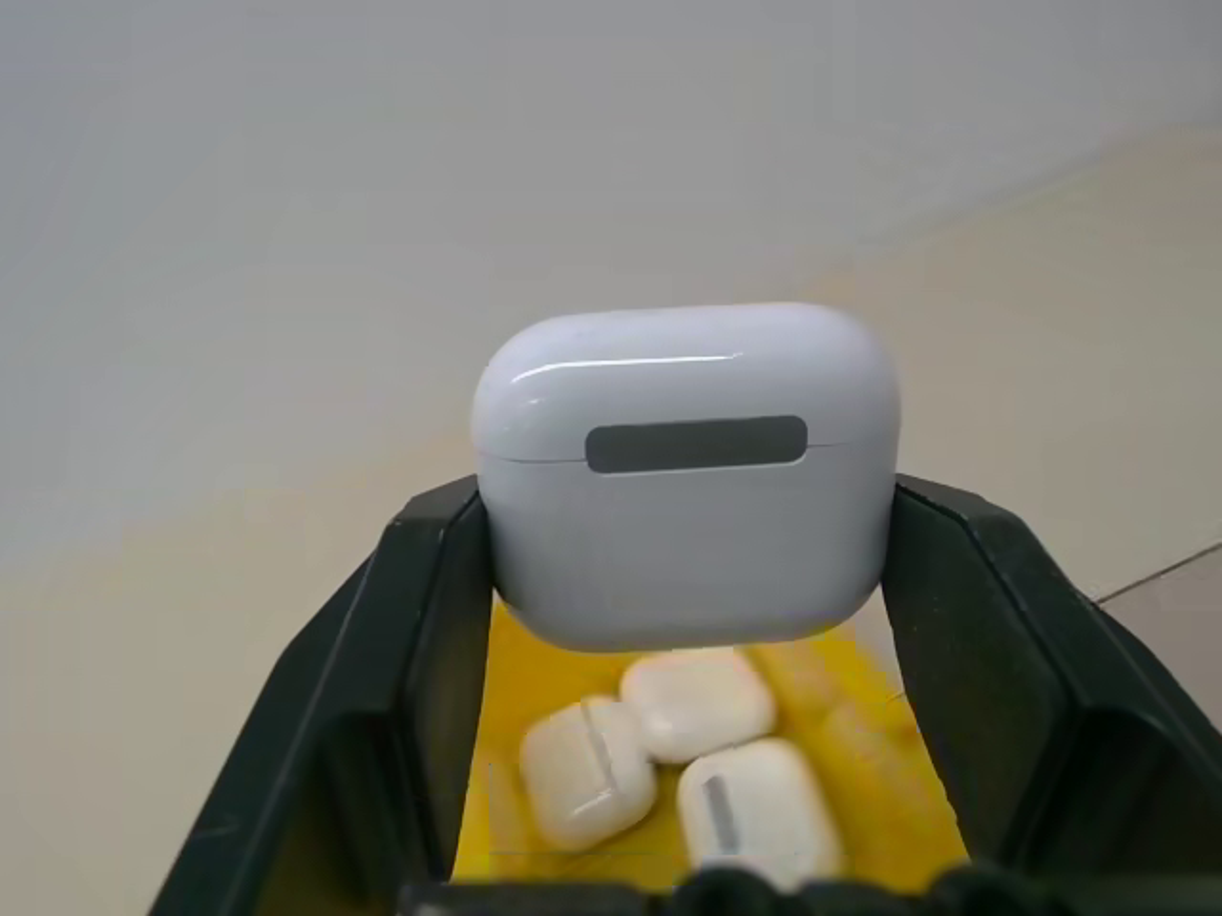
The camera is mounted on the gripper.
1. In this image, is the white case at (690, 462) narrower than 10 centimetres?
Yes
